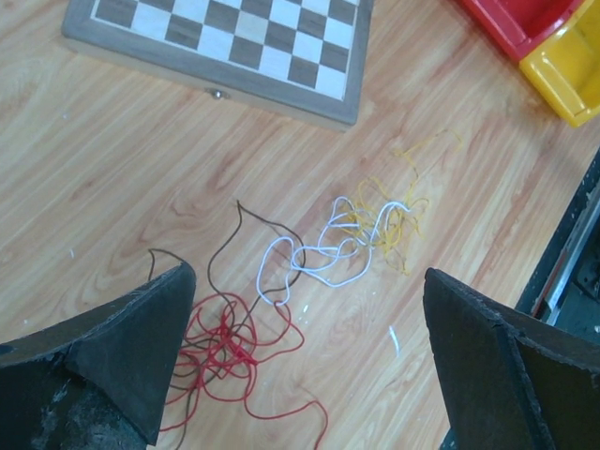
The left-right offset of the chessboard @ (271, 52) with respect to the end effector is 40 millimeters to the left.
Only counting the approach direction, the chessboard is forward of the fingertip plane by 323 millimeters.
